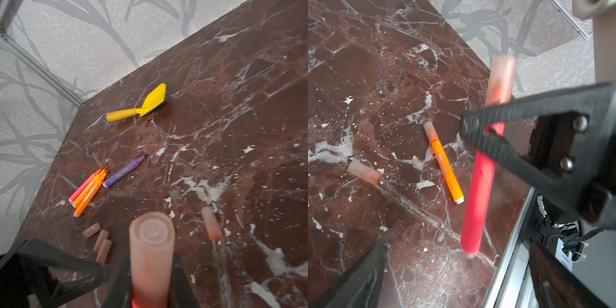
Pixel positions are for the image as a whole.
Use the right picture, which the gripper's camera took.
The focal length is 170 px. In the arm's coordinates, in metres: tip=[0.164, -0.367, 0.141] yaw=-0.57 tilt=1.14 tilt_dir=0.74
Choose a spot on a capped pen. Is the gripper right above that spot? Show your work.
Capped pen: at (446, 171)
Going straight down, the gripper lands at: (397, 267)
Gap right in the image ≈ 0.047 m
Gap up in the image ≈ 0.118 m
Image right, in the arm's axes = (cos(yaw), sin(yaw)) = (cos(-0.57), sin(-0.57)) = (0.842, -0.540)
Image up, in the arm's axes = (-sin(yaw), cos(yaw)) = (0.540, 0.842)
Move = gap right * image right + gap up * image up = 0.047 * (0.842, -0.540) + 0.118 * (0.540, 0.842) = (0.103, 0.074) m
Goal = tip + move = (0.164, -0.367) + (0.103, 0.074) = (0.267, -0.293) m
Distance to move = sqrt(0.103^2 + 0.074^2) = 0.127 m
Lined up (within 0.02 m)? 0.127 >= 0.02, so no
